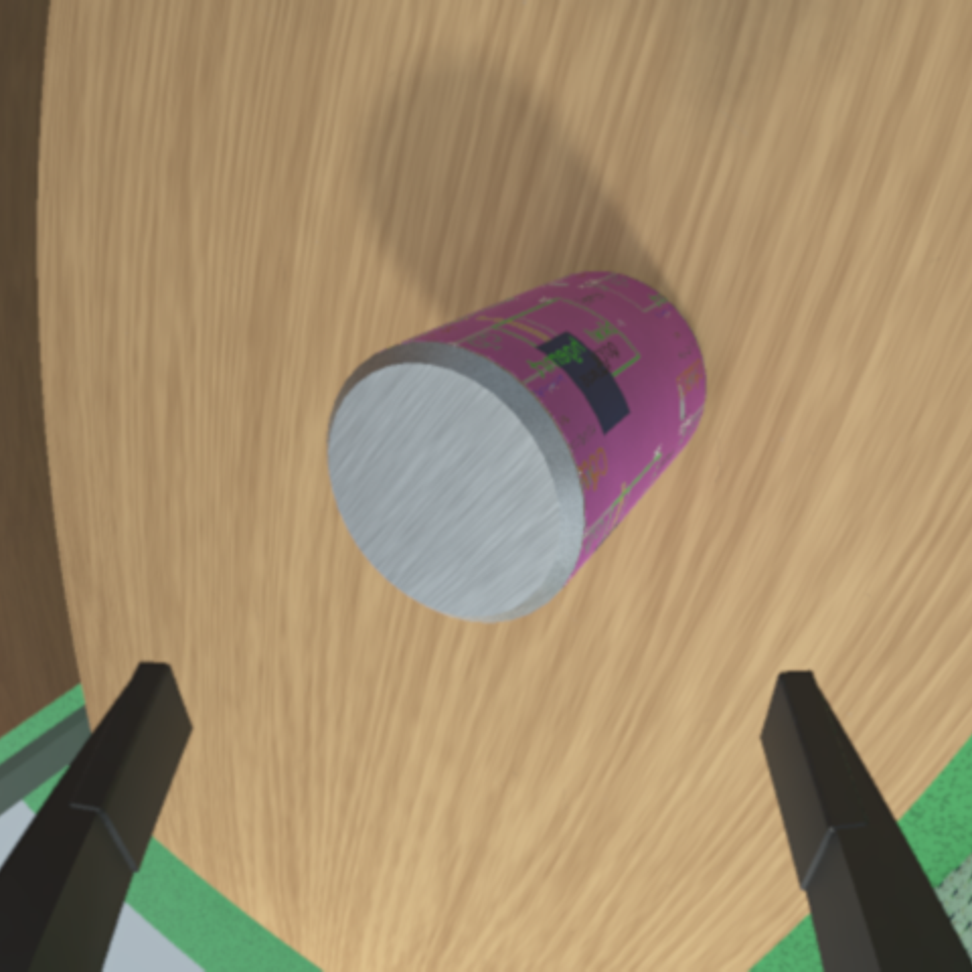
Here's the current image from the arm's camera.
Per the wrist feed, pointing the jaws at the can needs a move up.
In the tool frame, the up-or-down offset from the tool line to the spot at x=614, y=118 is 7.4 centimeters up.
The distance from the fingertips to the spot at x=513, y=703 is 25.1 centimeters.
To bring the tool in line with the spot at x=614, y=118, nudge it right.
